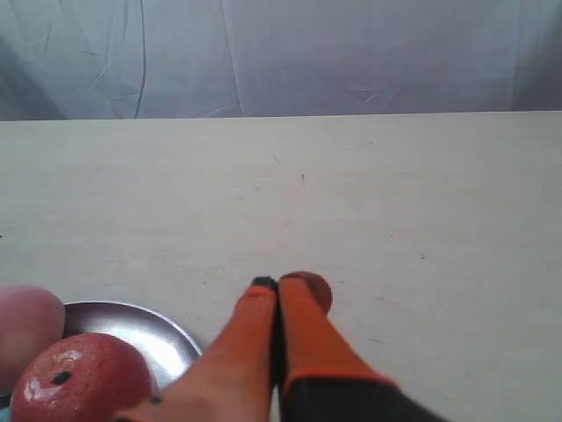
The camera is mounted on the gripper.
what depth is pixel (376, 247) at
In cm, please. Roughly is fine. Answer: Depth: 41 centimeters.
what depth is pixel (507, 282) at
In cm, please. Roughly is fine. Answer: Depth: 36 centimeters.
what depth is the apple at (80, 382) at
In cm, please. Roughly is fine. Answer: Depth: 24 centimeters.
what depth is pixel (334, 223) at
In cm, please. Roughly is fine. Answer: Depth: 44 centimeters.
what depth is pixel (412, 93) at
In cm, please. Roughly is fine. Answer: Depth: 77 centimeters.
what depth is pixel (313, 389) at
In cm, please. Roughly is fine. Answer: Depth: 7 centimeters.
